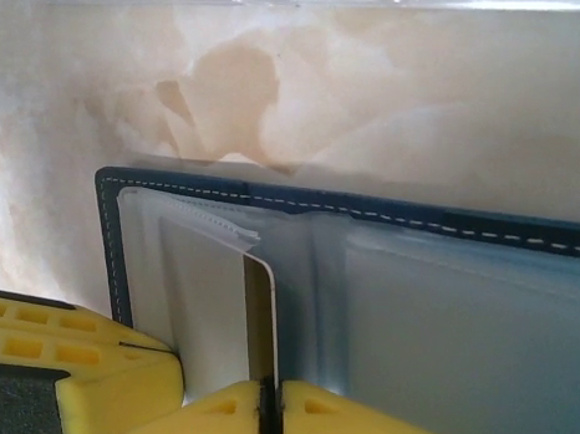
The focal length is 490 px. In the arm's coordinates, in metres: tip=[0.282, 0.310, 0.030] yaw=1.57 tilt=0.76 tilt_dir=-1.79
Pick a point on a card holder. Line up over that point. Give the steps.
Card holder: pixel (520, 350)
Going straight down, the gripper lands at: (326, 368)
Gap right in the image: about 0.036 m
Gap up in the image: about 0.018 m
Image right, in the arm's axes = (cos(yaw), sin(yaw)) = (cos(1.57), sin(1.57)) = (0.001, 1.000)
Image up, in the arm's axes = (-sin(yaw), cos(yaw)) = (-1.000, 0.001)
Move = gap right * image right + gap up * image up = 0.036 * (0.001, 1.000) + 0.018 * (-1.000, 0.001) = (-0.018, 0.036) m
Target = tip + move = (0.282, 0.310) + (-0.018, 0.036) = (0.264, 0.346) m
Length of the move = sqrt((-0.018)^2 + 0.036^2) = 0.040 m
Lined up already (within 0.02 m)? 0.040 >= 0.02, so no
